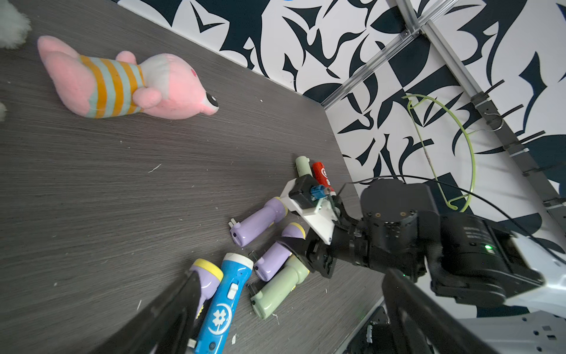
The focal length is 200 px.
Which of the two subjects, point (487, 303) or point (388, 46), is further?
point (388, 46)

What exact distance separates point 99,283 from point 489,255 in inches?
16.31

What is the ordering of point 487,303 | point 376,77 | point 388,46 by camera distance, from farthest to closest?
1. point 376,77
2. point 388,46
3. point 487,303

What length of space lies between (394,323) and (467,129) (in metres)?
0.777

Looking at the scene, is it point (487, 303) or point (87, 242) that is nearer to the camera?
point (487, 303)

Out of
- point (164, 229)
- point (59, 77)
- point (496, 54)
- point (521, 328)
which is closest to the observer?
point (59, 77)

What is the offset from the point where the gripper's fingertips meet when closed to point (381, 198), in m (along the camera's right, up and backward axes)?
(0.100, 0.022, -0.119)

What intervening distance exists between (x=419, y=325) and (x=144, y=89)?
1.183ft

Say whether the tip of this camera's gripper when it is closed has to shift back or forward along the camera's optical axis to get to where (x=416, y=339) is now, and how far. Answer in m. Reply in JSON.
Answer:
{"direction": "back", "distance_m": 0.017}

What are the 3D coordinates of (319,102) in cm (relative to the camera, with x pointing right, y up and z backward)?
(15.5, 30.9, -97.5)

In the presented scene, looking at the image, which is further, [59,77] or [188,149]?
[188,149]

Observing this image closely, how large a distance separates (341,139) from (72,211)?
0.888 metres

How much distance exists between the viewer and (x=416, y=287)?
8.1 cm

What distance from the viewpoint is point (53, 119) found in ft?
0.840

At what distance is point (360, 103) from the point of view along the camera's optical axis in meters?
0.882

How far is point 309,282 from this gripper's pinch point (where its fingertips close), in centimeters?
39.0

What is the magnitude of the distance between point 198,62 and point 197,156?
9.78 inches

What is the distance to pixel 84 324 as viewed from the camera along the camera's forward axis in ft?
0.676

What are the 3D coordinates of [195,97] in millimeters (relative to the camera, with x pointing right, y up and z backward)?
(-157, 114, -332)

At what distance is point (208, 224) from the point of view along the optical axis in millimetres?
337

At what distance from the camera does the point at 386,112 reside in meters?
0.804

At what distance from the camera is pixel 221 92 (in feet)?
1.628

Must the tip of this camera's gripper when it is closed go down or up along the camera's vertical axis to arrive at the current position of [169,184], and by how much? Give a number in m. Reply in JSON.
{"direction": "up", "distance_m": 0.028}

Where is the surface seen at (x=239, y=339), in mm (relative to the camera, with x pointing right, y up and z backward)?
(-74, -240, -298)

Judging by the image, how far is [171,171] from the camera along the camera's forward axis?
0.331m

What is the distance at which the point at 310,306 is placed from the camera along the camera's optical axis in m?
0.409

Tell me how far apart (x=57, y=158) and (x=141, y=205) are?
0.103 m
